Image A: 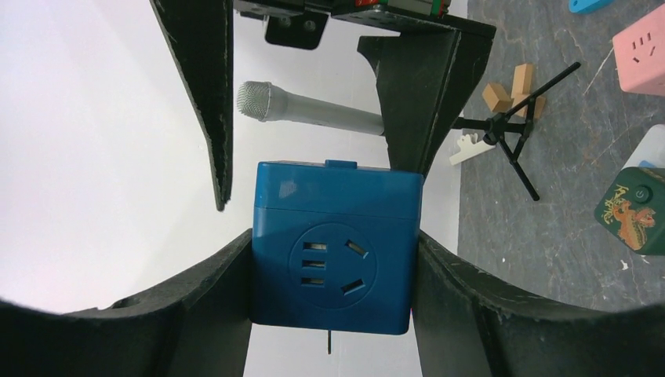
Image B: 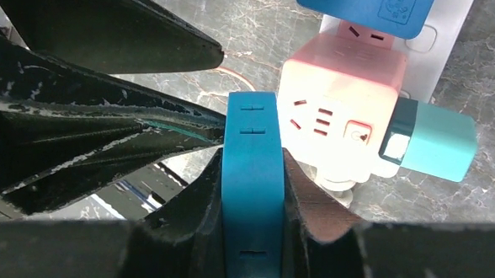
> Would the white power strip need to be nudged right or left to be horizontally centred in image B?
left
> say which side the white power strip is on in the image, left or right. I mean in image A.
right
